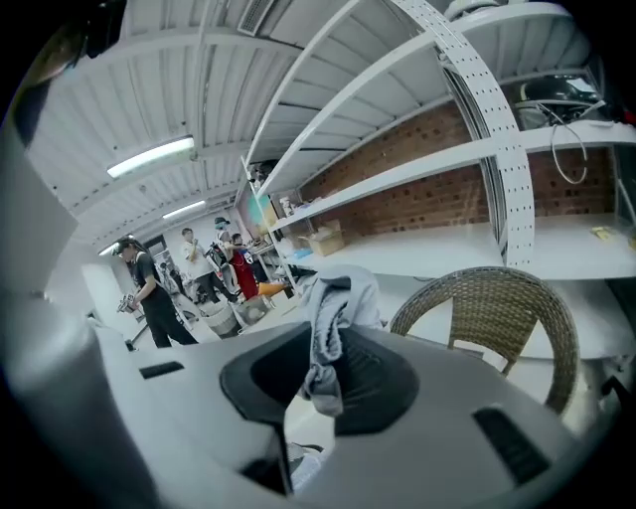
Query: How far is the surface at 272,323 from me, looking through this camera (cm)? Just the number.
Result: 165.6
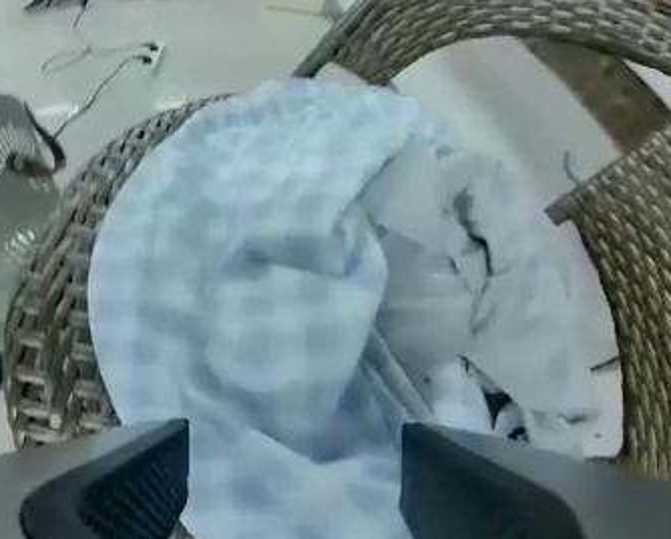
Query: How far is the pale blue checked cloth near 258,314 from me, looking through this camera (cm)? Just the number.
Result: 15.7
